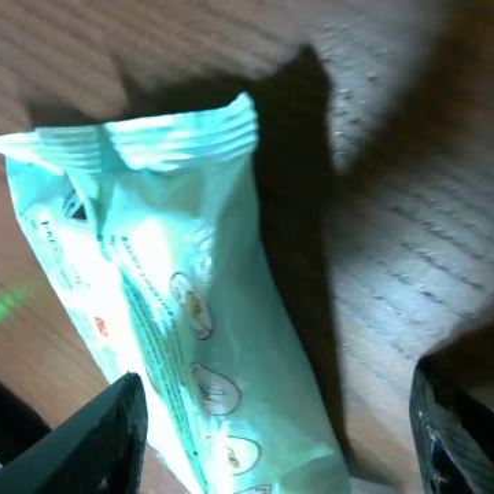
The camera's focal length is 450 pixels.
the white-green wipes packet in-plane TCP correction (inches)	left by 1.0 / up by 1.7
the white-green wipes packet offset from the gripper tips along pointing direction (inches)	0.3
